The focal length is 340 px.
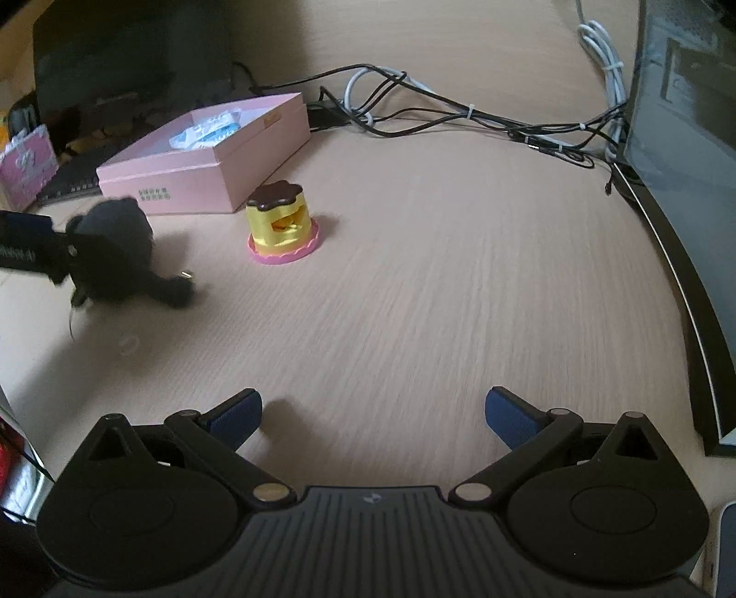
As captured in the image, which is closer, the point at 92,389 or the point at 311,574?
the point at 311,574

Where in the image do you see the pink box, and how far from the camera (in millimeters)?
[207, 159], 243 millimeters

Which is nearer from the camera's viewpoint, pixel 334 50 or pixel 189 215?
pixel 189 215

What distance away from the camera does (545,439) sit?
74 millimetres

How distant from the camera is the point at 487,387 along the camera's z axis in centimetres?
15.9

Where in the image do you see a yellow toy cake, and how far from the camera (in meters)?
[282, 223], 0.223 meters

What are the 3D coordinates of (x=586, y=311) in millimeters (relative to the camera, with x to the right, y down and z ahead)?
(137, 4, 188)

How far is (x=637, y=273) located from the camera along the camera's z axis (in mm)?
210

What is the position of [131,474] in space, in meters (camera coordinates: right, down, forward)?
(-0.047, 0.033, 0.048)

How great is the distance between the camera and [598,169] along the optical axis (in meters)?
0.345

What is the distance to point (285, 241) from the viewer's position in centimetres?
22.7

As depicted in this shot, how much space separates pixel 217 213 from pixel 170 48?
0.337 meters

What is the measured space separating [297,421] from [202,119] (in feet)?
1.486

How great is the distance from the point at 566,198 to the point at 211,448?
34.4 cm

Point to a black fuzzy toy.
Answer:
[117, 249]

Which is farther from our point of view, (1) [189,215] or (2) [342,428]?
(1) [189,215]

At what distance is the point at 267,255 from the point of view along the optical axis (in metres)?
0.228

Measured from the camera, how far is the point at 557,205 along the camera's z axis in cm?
27.6

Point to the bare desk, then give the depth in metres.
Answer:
(437, 276), 0.214 metres

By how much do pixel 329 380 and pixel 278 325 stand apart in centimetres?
4.9

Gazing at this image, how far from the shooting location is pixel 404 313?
19.4 cm
